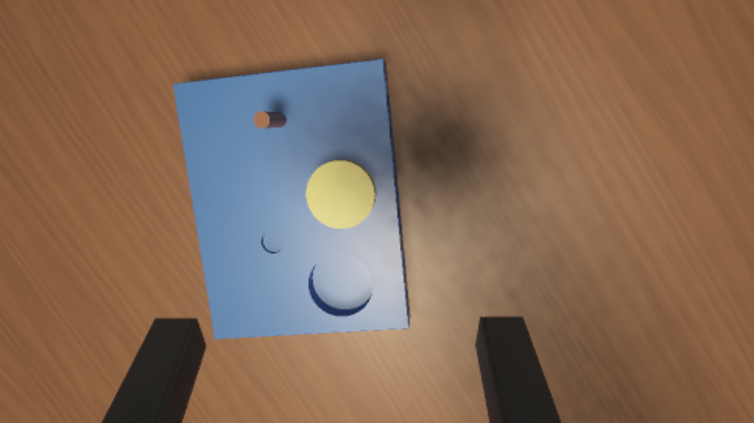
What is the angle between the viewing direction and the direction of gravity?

12°

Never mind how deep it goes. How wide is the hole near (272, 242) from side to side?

15 mm

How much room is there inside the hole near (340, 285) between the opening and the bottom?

13 mm

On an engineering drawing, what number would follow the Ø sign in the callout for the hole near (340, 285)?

43 mm

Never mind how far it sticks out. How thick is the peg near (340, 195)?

43 mm

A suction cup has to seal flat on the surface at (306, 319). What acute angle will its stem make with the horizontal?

90°

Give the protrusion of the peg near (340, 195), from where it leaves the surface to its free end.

9 mm

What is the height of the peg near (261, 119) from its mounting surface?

35 mm

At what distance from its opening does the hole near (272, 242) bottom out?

4 mm

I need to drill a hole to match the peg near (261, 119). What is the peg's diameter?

10 mm

